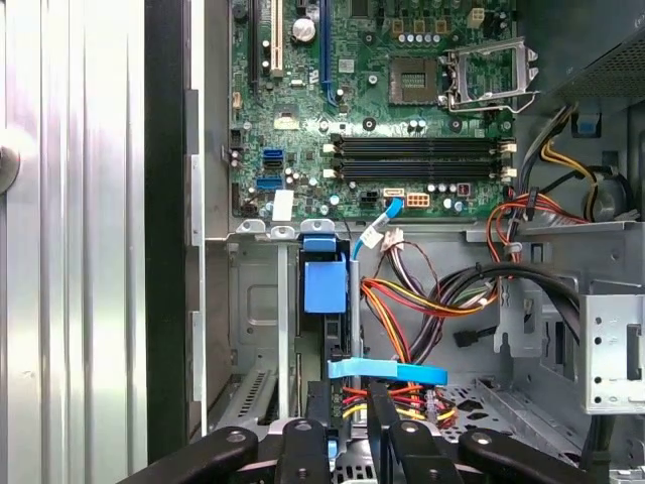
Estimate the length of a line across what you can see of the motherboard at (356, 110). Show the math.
Real span ~ 24.1 cm
Endpoints: (231, 110), (512, 110)
Apparent span = 512 - 231 = 281 px
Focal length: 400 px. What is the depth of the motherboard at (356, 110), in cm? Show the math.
Depth = focal length * real span / apparent span = 400 * 24.1 / 281 = 34.3 cm
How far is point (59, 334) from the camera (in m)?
0.363
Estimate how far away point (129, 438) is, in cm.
36.5
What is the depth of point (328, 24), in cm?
34.1
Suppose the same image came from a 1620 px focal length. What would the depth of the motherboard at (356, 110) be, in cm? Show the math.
Depth = focal length * real span / apparent span = 1620 * 24.1 / 281 = 138.9 cm
